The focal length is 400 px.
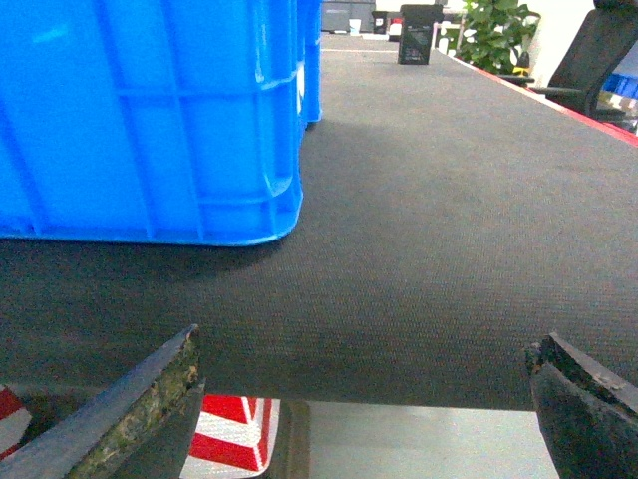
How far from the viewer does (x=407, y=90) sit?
726 mm

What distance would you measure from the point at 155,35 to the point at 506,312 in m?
0.21

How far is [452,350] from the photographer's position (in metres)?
0.20

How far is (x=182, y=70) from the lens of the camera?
17.8cm

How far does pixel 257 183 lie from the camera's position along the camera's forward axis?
211 millimetres

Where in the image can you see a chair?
[597, 50]

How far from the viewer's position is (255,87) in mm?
186

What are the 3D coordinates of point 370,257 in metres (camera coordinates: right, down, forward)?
(0.025, 0.006, 0.231)

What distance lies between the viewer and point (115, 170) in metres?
0.20

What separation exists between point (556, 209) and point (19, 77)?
329 millimetres

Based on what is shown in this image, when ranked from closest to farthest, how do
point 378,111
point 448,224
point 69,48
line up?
point 69,48
point 448,224
point 378,111

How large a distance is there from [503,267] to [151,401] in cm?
20.3

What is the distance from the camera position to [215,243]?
0.725ft

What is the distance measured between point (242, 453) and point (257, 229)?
27.00 inches

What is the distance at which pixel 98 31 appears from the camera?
16.8cm

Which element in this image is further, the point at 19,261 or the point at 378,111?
the point at 378,111

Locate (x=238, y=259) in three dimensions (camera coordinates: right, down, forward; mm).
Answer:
(-50, 7, 227)

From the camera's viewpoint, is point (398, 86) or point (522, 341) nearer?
point (522, 341)

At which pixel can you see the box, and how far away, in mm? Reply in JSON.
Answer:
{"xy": [151, 120], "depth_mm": 189}
